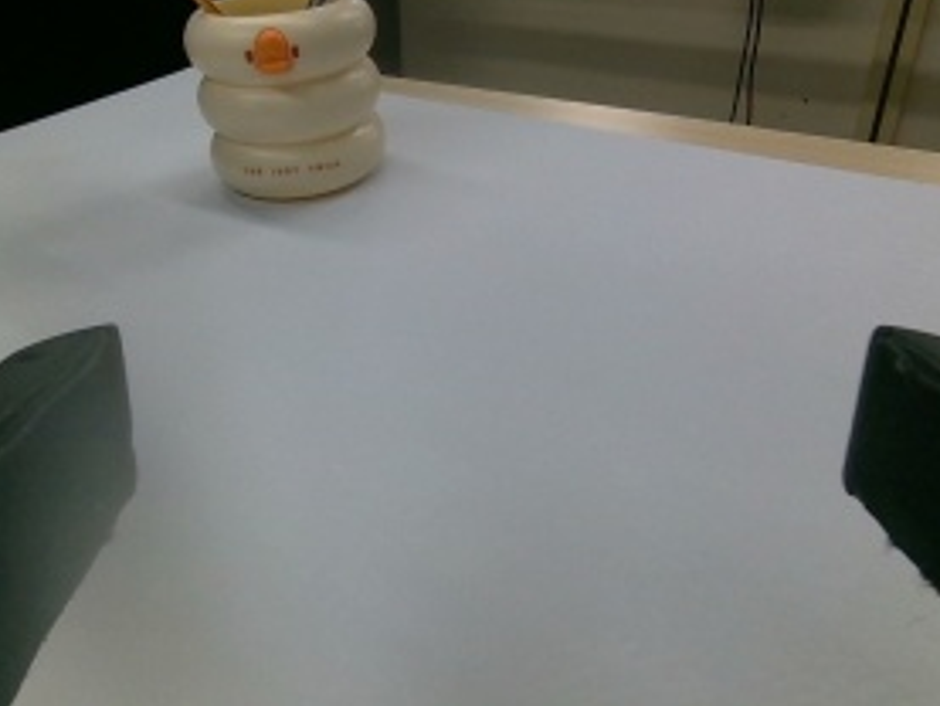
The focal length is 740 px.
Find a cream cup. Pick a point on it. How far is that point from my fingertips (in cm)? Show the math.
Where the fingertips would meet: at (478, 343), depth ≈ 11.2 cm
Cream cup: at (293, 72), depth ≈ 36.8 cm
Forward = object depth − fingertip depth = 36.8 − 11.2 = 25.6 cm
Right of the fingertips ≈ -7.2 cm
Down from the fingertips ≈ -12.0 cm
Straight-line distance = √(forward² + right² + down²) = √(25.6² + (-7.2)² + (-12.0)²) = 29.2 cm
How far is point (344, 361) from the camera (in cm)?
28.3
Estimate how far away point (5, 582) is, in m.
0.065
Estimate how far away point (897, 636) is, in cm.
17.3
